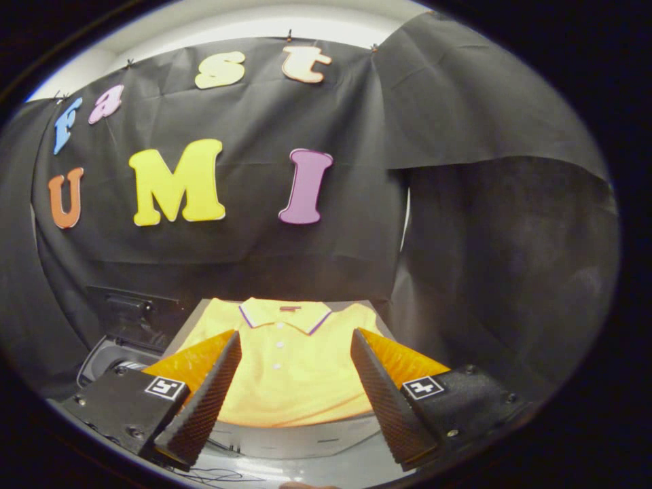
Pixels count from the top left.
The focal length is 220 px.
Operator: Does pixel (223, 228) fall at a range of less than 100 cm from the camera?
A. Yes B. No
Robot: A. Yes
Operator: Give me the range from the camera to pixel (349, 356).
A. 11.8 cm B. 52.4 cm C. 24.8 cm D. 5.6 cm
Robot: C. 24.8 cm
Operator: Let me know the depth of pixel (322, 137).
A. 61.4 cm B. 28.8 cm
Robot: A. 61.4 cm
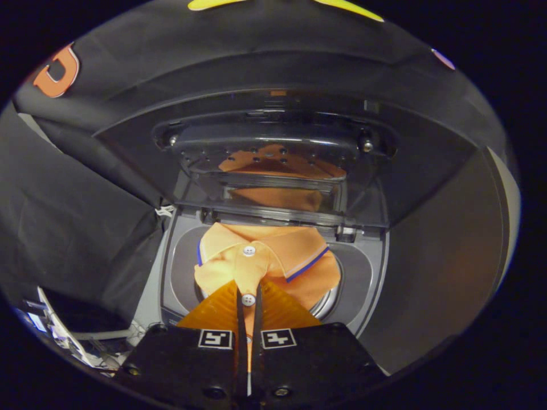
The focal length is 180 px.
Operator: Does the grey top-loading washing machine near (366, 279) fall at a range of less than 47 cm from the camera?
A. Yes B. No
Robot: A. Yes
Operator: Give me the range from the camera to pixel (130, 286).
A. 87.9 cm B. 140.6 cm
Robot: A. 87.9 cm
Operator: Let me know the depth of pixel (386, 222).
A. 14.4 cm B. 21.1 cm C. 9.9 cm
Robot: B. 21.1 cm
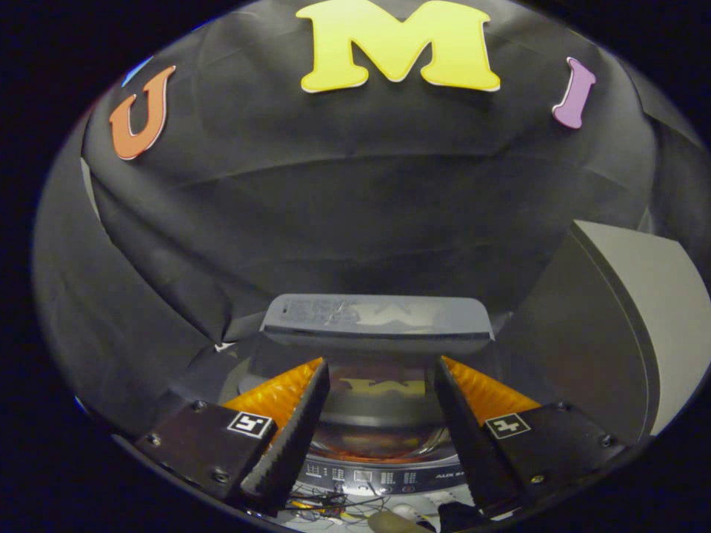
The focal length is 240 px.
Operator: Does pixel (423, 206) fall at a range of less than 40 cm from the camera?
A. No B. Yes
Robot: A. No
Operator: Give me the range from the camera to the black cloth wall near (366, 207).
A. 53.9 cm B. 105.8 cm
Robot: A. 53.9 cm
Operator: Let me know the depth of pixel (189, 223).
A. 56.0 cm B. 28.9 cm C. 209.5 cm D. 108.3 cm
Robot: A. 56.0 cm
